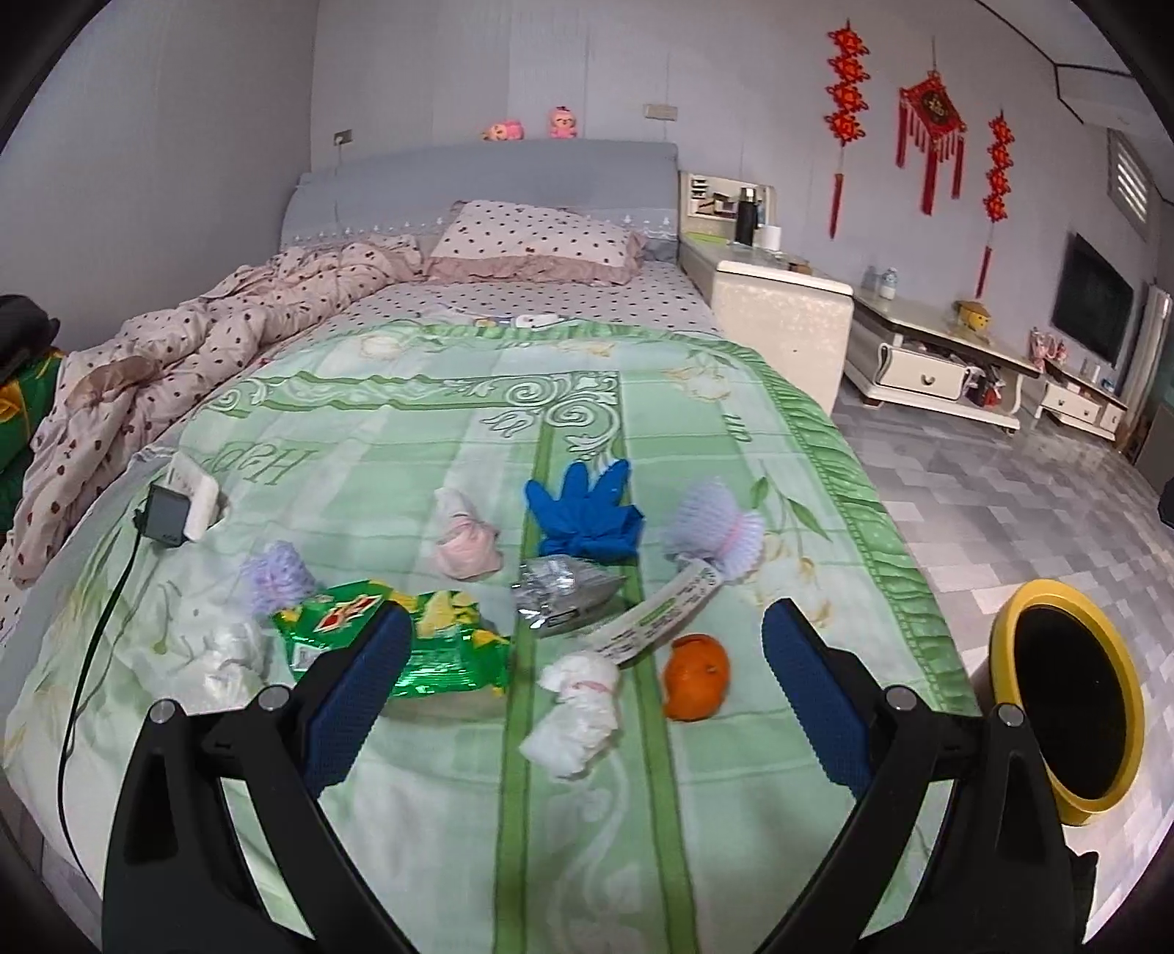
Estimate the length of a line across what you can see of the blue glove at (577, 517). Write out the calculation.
Real size ~ 8.7 cm
Edges: (539, 527), (635, 504)
Size in the image = sqrt((635 - 539)**2 + (527 - 504)**2) = 99 px
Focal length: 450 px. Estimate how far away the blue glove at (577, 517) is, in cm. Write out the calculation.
Distance = focal length * real size / size in the image = 450 * 8.7 / 99 = 39.5 cm
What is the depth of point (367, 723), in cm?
7.8
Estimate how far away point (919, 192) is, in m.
1.680
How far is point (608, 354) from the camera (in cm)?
72.0
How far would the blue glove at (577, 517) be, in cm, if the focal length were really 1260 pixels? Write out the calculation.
Distance = focal length * real size / size in the image = 1260 * 8.7 / 99 = 110.7 cm
